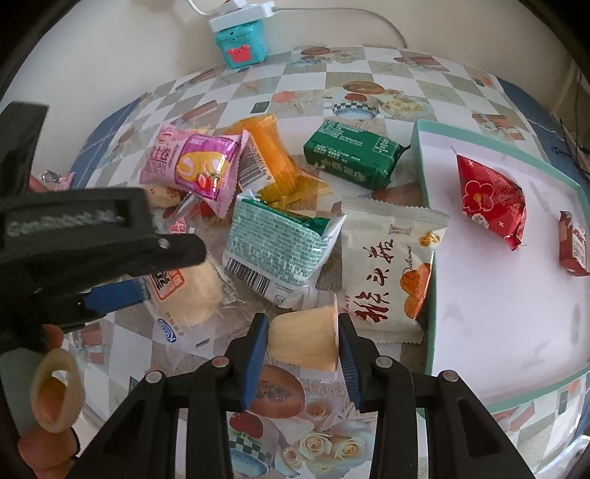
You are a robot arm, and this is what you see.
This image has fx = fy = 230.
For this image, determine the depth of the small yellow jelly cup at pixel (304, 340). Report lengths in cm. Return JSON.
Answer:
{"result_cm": 10.6}
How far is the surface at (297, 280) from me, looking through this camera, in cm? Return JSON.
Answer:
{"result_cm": 13.1}
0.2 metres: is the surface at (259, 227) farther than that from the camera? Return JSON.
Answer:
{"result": false}
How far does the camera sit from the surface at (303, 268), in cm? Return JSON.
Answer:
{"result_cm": 12.9}
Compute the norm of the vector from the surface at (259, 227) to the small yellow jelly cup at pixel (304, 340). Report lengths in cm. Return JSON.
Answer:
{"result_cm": 6.9}
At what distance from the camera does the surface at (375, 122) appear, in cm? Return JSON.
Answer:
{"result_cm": 19.5}
